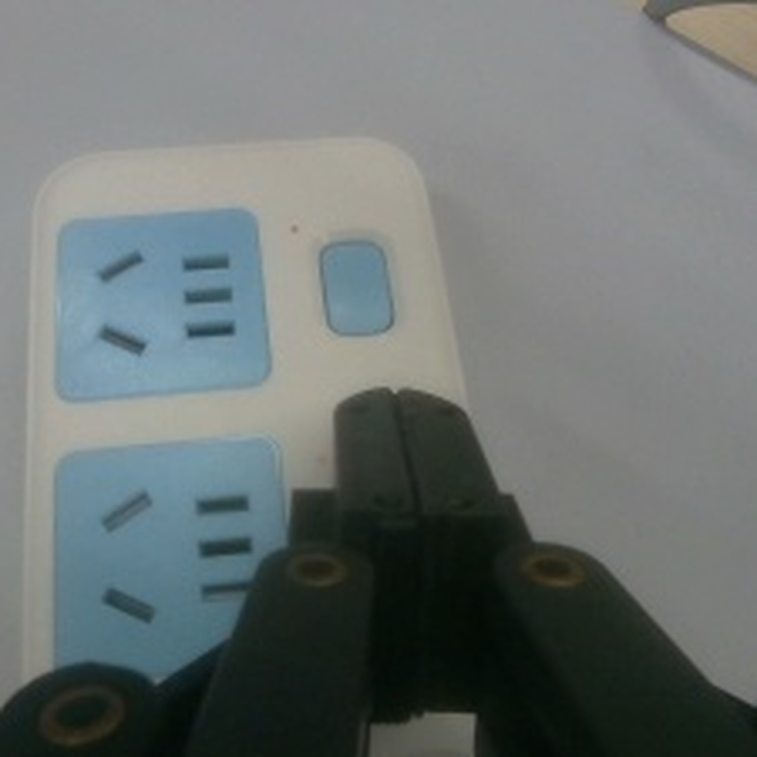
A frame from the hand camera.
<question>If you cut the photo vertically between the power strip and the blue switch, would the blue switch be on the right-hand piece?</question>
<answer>yes</answer>
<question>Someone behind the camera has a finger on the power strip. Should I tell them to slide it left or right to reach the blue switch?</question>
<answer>right</answer>
